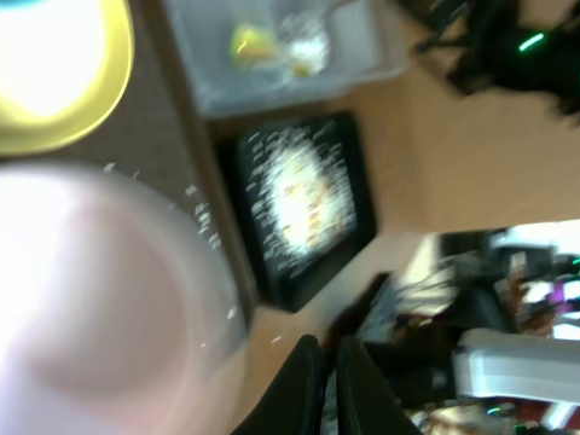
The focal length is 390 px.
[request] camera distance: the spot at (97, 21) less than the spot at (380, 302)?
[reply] Yes.
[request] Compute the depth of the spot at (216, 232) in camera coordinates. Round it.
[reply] 36 centimeters.
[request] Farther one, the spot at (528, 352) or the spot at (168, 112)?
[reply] The spot at (528, 352).
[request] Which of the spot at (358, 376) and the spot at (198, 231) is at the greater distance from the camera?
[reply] The spot at (198, 231).
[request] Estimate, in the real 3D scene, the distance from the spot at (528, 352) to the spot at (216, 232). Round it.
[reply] 34 centimeters.
